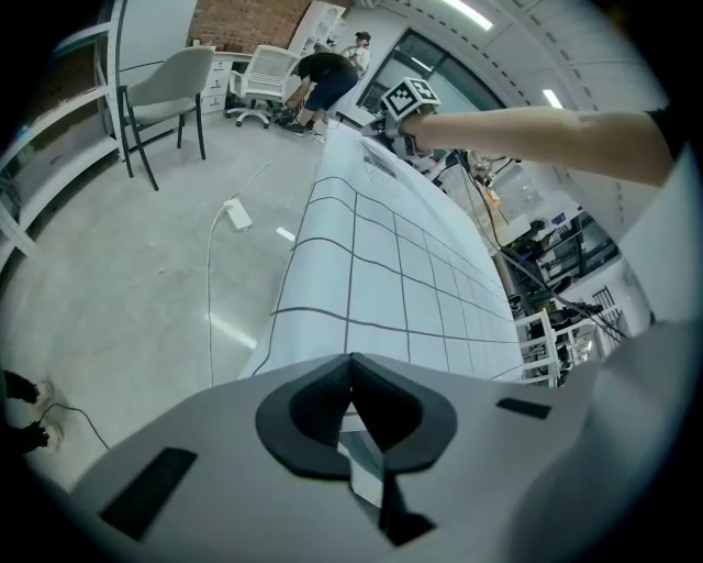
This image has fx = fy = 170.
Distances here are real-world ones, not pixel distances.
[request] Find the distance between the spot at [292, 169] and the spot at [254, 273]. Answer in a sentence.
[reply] distance from the spot at [292, 169] to the spot at [254, 273] is roughly 97.1 cm
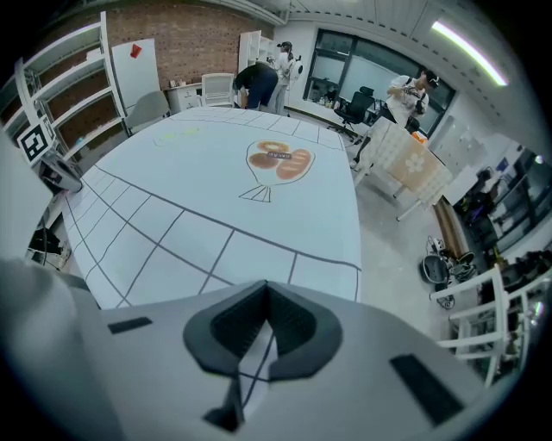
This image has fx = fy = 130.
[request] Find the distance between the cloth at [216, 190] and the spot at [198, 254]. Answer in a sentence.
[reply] distance from the cloth at [216, 190] to the spot at [198, 254] is roughly 8.4 cm
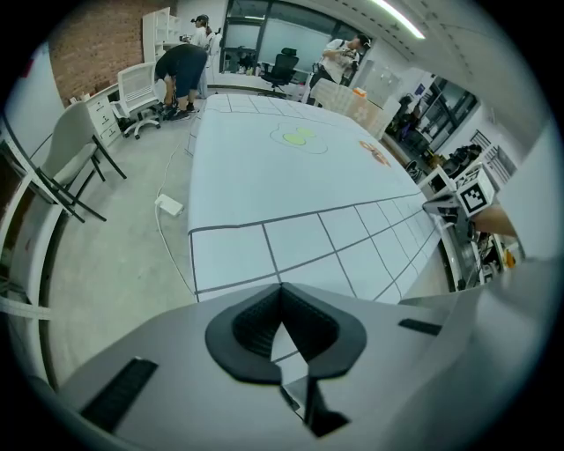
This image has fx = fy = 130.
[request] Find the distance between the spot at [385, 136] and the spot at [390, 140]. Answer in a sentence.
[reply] distance from the spot at [385, 136] to the spot at [390, 140] is roughly 17.2 cm
